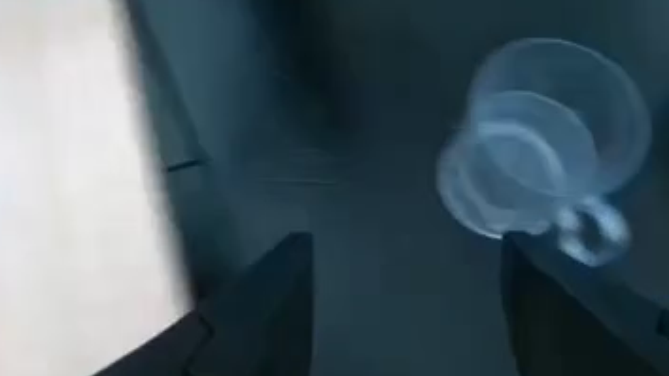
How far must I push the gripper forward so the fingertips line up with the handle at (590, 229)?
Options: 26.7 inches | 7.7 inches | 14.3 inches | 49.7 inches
7.7 inches
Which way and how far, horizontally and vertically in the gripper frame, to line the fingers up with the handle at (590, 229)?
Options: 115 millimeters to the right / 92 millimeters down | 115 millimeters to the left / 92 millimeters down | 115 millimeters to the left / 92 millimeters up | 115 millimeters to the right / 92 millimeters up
115 millimeters to the right / 92 millimeters down
